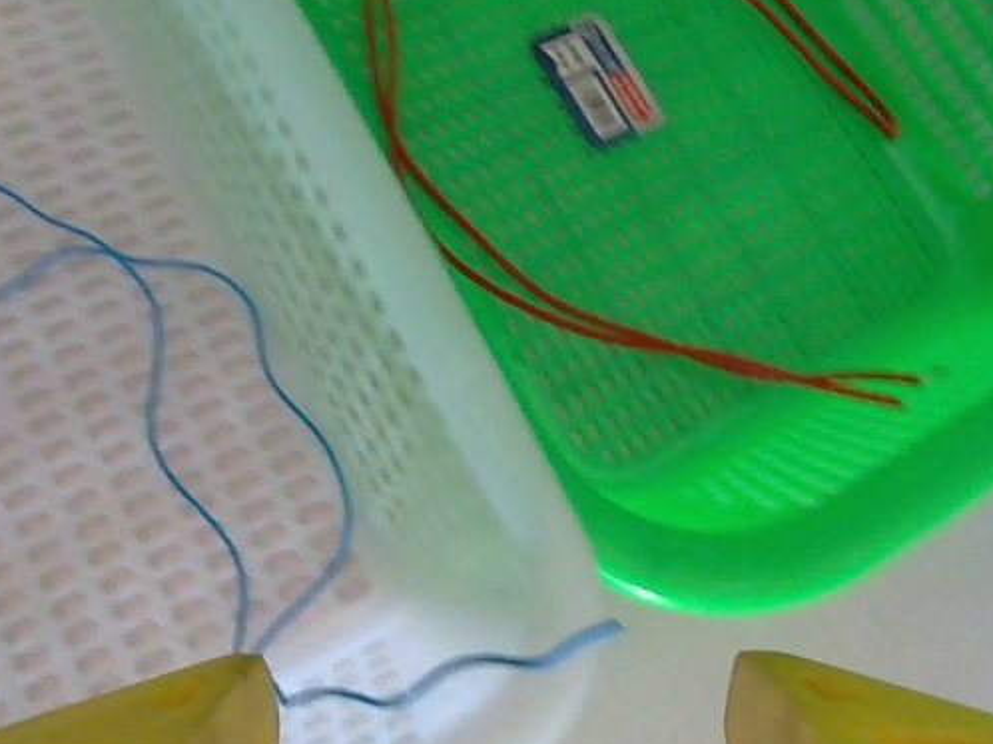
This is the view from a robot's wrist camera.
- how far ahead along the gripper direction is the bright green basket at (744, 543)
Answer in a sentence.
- The gripper's remaining advance to be level with the bright green basket at (744, 543) is 8.5 cm.
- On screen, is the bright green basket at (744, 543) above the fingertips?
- Yes.
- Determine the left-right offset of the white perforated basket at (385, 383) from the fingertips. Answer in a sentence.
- For the fingers to line up with the white perforated basket at (385, 383), the hand should shift 2.9 cm to the left.
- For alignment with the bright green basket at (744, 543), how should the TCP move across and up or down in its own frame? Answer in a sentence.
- In the gripper frame, pointing the fingers straight at the bright green basket at (744, 543) calls for a shift of 5.9 cm to the right and 4.0 cm down.
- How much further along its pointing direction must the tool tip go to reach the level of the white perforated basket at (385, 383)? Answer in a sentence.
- Looking down the gripper's axis, the fingertips are behind the white perforated basket at (385, 383) by 11.7 cm.
